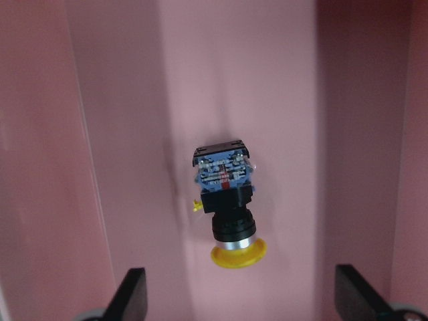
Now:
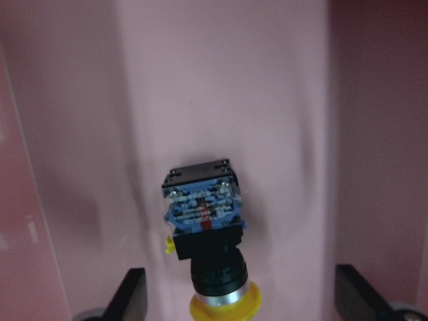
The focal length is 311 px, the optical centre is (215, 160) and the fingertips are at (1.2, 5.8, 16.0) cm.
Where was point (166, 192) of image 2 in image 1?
[195, 161]
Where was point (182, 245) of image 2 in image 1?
[207, 201]
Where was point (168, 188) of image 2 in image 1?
[197, 157]
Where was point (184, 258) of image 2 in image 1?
[209, 211]
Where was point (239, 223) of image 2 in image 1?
[250, 184]
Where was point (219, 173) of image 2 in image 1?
[235, 146]
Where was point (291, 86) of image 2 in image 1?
[288, 84]
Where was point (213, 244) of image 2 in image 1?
[230, 200]
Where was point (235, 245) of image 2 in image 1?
[247, 203]
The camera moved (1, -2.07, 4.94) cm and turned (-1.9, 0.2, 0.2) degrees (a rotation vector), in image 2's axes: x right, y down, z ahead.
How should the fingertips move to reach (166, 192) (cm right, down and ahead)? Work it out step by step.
Same point in image 1: (195, 161)
Lens distortion: small
Corrected for the turn = (195, 161) rotated by (1.9, -0.2, -0.2) degrees = (194, 151)
Parallax in y = 151 - 192 = -41 px
Pixels from centre = 151 - 160 = -9 px
Depth = (focal length · move down - pixels from centre · move ahead) / parallax = (311 · (-2.07) - (-9) · 4.94) / (-41) = (-643.77 - (-44.46)) / (-41) = -599.31 / (-41) = 14.6 cm
Right of the camera = (x - centre x) · depth / focal length = (166 - 215) · 14.6 / 311 = -2.3 cm
Down from the camera = (y - centre y) · depth / focal length = (192 - 160) · 14.6 / 311 = 1.5 cm
From the fingertips = (right, down, depth) - fingertips = (-2.3, 1.5, 14.6) - (1.2, 5.8, 16.0) = (-3.5, -4.3, -1.4) cm
Between the fingers? no
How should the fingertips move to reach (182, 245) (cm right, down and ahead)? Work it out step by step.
Same point in image 1: (207, 201)
Lens distortion: small
Corrected for the turn = (207, 201) rotated by (1.9, -0.2, -0.2) degrees = (206, 191)
Parallax in y = 191 - 245 = -54 px
Pixels from centre = 191 - 160 = 31 px
Depth = (focal length · move down - pixels from centre · move ahead) / parallax = (311 · (-2.07) - 31 · 4.94) / (-54) = (-643.77 - 153.14) / (-54) = -796.91 / (-54) = 14.8 cm
Right of the camera = (x - centre x) · depth / focal length = (182 - 215) · 14.8 / 311 = -1.6 cm
Down from the camera = (y - centre y) · depth / focal length = (245 - 160) · 14.8 / 311 = 4.0 cm
From the fingertips = (right, down, depth) - fingertips = (-1.6, 4.0, 14.8) - (1.2, 5.8, 16.0) = (-2.8, -1.8, -1.2) cm
Between the fingers? no
